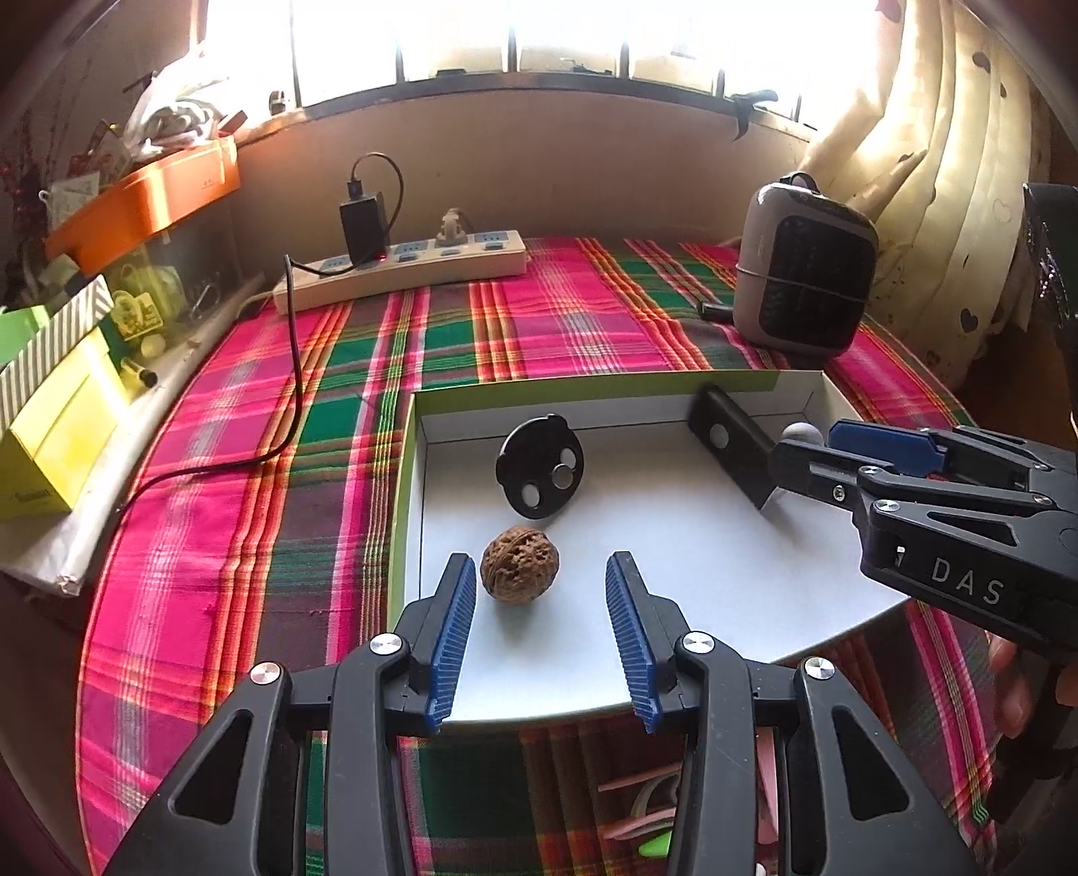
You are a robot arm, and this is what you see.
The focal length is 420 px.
- Return the name of the smaller real object: the black disc or the brown walnut.
= brown walnut
- Which way must the black disc move to reach the black bar, left or right?
= right
- Express, in the camera's frame, the shift needed to bring the power strip at pixel (403, 267) to the location of the black disc at pixel (539, 465): left/right, up/down, forward/back. In inches, please.
= right by 4.9; down by 7.1; back by 6.6
- To reach the black bar in this image, which way should the power strip go vertically?
= down
